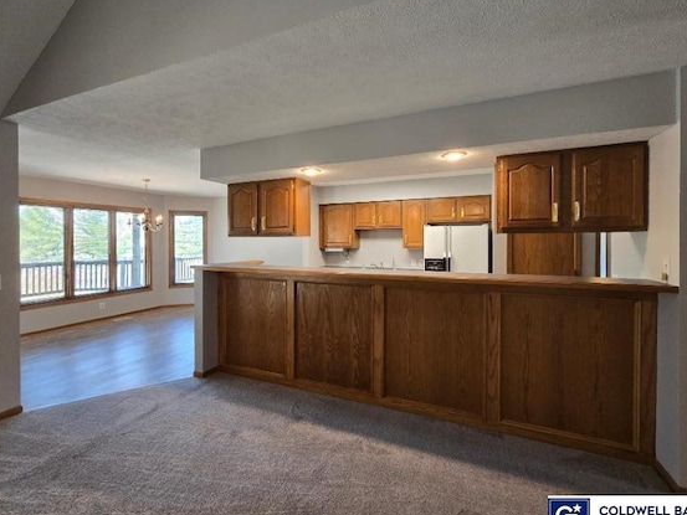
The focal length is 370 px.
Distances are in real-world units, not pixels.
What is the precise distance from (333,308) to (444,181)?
289 cm

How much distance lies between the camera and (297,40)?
1.72 m

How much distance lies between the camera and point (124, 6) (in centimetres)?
211

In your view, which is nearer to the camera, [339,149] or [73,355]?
[339,149]

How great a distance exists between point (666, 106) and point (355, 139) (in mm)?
1970

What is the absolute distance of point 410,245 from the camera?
218 inches

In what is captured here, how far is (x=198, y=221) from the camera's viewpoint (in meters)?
8.03

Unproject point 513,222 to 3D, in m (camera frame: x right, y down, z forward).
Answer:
(1.26, -0.26, 2.82)

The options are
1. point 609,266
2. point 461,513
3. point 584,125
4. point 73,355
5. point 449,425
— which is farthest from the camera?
point 73,355

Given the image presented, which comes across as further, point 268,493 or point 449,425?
point 449,425

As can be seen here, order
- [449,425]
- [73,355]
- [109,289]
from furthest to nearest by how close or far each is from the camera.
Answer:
[109,289] > [73,355] > [449,425]

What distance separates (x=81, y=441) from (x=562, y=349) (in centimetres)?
334

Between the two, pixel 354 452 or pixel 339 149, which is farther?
pixel 339 149

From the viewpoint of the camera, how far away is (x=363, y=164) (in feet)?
10.6

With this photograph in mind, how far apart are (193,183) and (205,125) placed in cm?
324

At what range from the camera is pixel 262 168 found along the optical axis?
3528 millimetres

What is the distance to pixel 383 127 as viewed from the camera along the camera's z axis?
9.77 feet

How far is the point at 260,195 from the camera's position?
395 centimetres

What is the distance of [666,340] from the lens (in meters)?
2.28

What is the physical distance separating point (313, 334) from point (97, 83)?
8.27ft

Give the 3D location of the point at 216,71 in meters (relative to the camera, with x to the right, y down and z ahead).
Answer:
(-0.71, -1.04, 2.02)

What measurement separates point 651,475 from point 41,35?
15.6 feet

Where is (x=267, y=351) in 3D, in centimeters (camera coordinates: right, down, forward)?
(-76, 94, 373)
